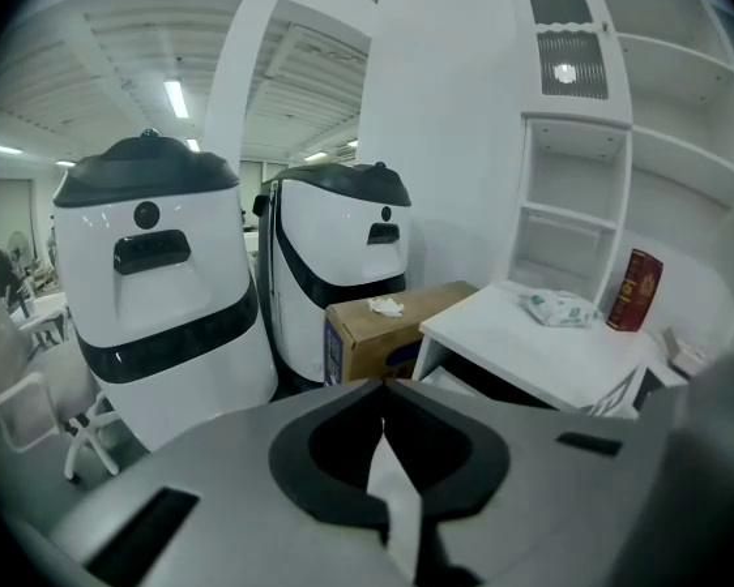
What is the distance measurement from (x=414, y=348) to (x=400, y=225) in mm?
492

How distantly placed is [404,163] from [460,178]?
378mm

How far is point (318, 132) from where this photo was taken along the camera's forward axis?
11.355ft

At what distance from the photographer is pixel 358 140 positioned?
48.51 inches

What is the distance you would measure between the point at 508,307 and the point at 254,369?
0.778 metres

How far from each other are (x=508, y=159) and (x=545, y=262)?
439mm

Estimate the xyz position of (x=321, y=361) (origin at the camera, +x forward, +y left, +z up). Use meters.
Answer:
(0.764, 0.180, -0.274)

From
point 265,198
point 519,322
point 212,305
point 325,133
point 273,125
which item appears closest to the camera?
point 519,322

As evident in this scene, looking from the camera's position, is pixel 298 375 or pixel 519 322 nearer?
pixel 519 322

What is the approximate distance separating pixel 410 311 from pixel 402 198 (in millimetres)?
476

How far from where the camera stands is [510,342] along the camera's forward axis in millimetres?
275

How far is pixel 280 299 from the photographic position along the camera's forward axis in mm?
771

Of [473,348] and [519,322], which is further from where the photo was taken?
[519,322]

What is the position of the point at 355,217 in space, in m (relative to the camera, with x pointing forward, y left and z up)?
(0.606, 0.038, 0.245)

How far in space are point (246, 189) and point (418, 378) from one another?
629.5 cm

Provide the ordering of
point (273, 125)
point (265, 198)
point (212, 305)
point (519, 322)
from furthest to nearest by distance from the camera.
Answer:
point (273, 125)
point (265, 198)
point (212, 305)
point (519, 322)

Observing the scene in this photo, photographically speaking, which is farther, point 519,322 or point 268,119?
point 268,119

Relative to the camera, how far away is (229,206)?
432mm

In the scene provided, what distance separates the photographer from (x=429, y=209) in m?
0.936

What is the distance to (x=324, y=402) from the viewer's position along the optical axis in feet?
0.272

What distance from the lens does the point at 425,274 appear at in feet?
3.403

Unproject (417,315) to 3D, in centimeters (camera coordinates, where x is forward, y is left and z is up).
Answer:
(51.3, -13.3, -5.8)

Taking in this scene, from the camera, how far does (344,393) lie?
9.2 centimetres
